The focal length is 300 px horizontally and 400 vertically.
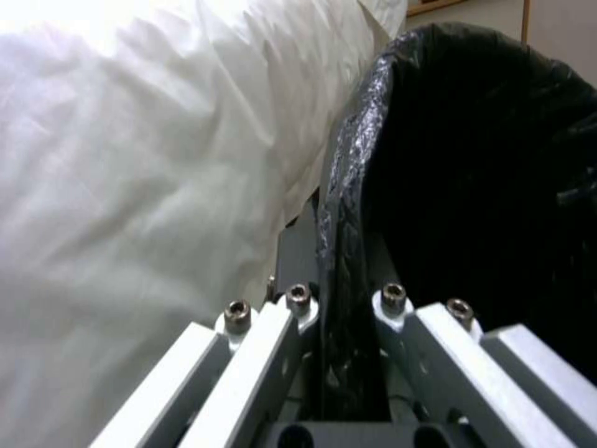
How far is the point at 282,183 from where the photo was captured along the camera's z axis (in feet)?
1.219

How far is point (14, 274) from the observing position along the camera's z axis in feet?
0.475

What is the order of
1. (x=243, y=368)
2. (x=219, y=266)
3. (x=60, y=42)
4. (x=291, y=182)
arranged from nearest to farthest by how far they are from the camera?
(x=243, y=368)
(x=60, y=42)
(x=219, y=266)
(x=291, y=182)

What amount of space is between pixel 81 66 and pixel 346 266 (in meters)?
0.197

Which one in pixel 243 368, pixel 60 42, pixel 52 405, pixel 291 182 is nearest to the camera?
pixel 243 368

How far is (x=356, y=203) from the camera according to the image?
9.9 centimetres

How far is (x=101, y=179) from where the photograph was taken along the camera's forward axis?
18.3cm

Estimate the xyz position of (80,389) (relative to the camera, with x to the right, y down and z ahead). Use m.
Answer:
(-0.117, 0.067, 0.161)

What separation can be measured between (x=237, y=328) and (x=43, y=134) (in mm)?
157

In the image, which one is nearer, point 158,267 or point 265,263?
point 158,267

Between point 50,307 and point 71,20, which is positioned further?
point 71,20

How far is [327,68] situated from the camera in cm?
51.4

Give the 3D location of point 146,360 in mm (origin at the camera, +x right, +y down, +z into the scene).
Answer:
(-97, 67, 193)

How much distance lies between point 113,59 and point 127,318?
131 millimetres

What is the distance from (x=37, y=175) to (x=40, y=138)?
1.6 centimetres

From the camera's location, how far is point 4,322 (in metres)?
0.141

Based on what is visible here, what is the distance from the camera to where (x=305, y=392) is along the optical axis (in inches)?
3.47

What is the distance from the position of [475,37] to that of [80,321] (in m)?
0.231

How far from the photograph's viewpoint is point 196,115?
25.1 cm

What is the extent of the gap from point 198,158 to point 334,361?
19.8 centimetres

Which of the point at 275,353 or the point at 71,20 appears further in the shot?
the point at 71,20

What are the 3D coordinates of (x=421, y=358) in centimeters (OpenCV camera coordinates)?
(3.2, 2.6, 7.7)

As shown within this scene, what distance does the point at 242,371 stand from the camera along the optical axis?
69mm
